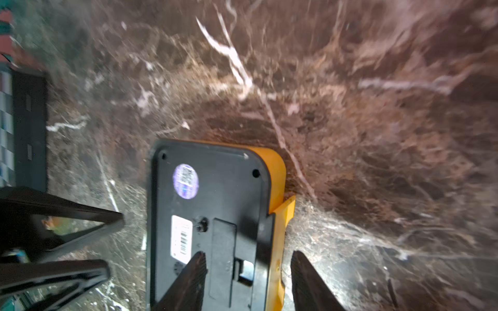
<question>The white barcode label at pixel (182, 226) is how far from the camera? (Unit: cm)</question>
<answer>I'd estimate 12.7 cm.</answer>
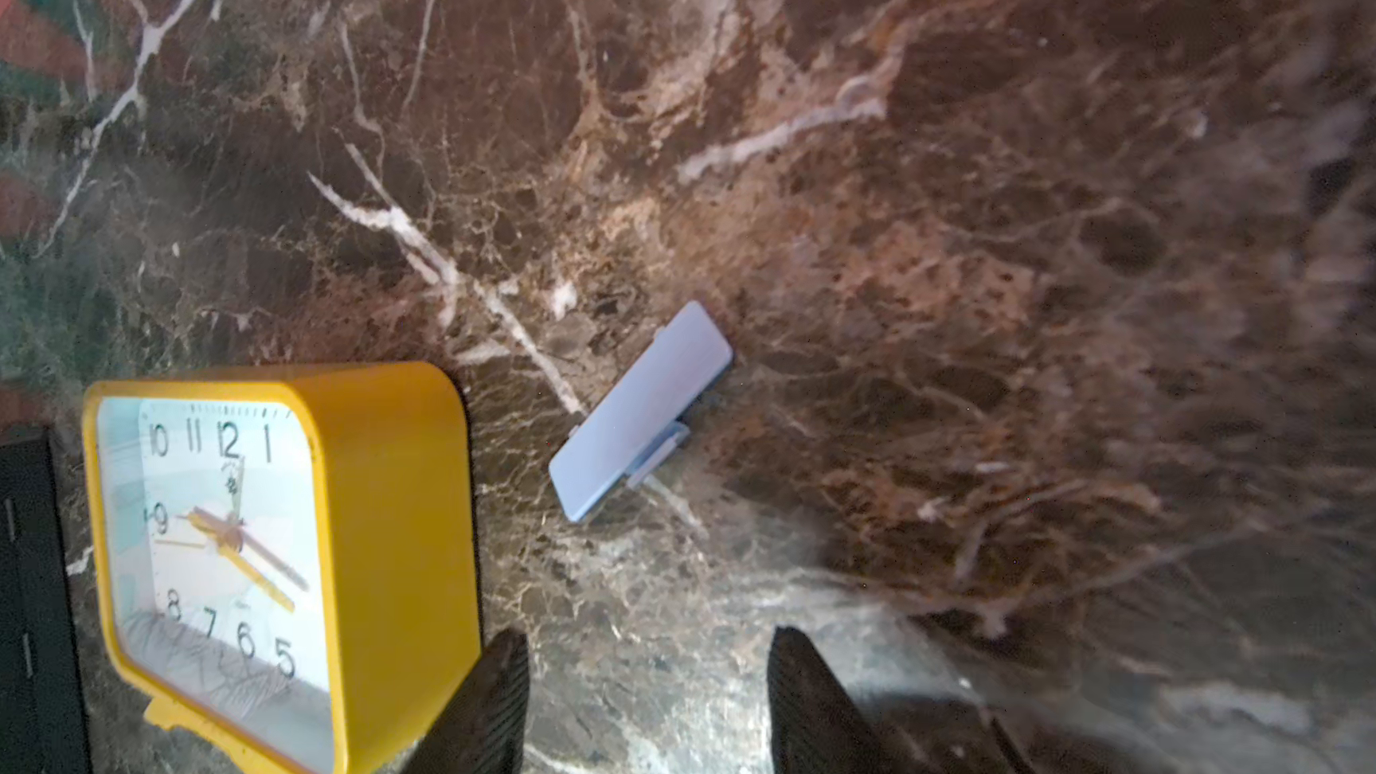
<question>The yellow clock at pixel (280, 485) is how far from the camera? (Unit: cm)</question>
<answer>I'd estimate 15.0 cm.</answer>
